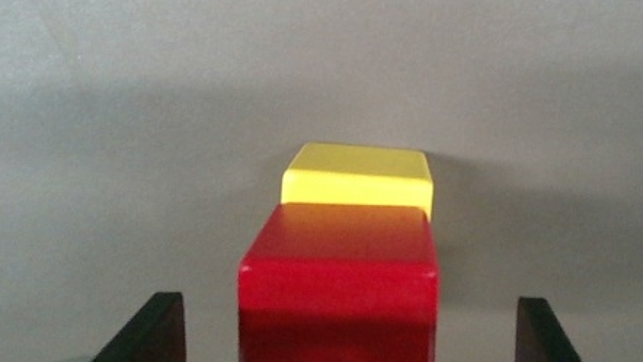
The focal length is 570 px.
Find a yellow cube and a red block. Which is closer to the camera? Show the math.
Yellow cube: pixel (357, 175), depth ≈ 19.0 cm
Red block: pixel (339, 322), depth ≈ 14.4 cm
Compare the depths: 14.4 < 19.0
Closer: red block
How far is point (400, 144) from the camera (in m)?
0.24
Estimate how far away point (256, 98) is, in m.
0.23
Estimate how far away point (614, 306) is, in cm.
24.3
